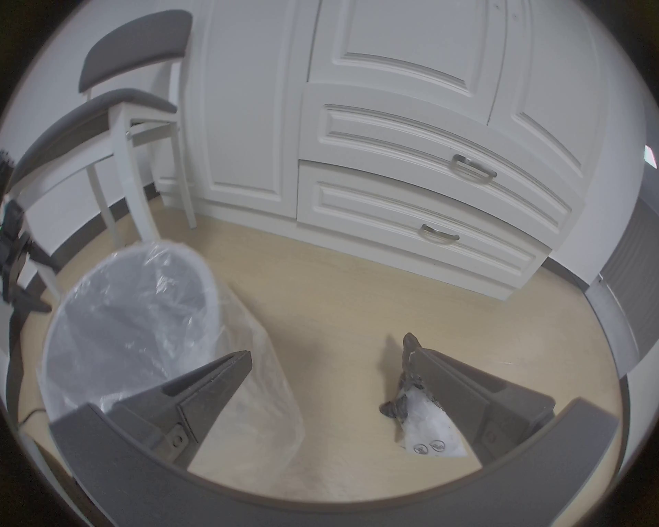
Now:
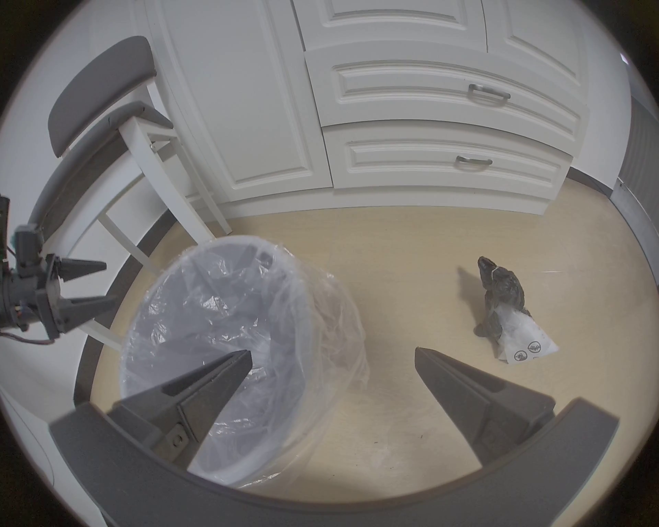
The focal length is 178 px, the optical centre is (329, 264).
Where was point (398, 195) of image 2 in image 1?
[357, 246]
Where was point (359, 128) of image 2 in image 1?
[333, 171]
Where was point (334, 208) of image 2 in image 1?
[294, 239]
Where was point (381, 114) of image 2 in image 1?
[357, 163]
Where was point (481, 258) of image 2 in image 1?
[408, 335]
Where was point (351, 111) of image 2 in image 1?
[330, 153]
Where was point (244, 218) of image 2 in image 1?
[212, 218]
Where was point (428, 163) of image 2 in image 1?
[393, 224]
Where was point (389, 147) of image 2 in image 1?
[357, 197]
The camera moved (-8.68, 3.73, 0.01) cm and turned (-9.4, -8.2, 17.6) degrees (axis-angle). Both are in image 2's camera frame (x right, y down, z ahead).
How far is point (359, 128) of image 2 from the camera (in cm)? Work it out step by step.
In image 1: (333, 171)
Lens distortion: too large to triangulate
Depth ≈ 36.2 cm
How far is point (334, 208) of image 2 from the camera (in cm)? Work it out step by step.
In image 1: (294, 239)
Lens distortion: small
Without the rotation = (294, 239) rotated by (9.4, 8.2, -17.6) degrees = (308, 218)
Parallax in x = 308 - 334 = -26 px
Pixels from centre = 308 - 329 = -21 px
Depth = (focal length × move right - pixels from centre × move ahead) / parallax = (178 × (-8.68) - (-21) × 0.01) / (-26) = (-1545.04 - (-0.21)) / (-26) = -1544.83 / (-26) = 59.4 cm
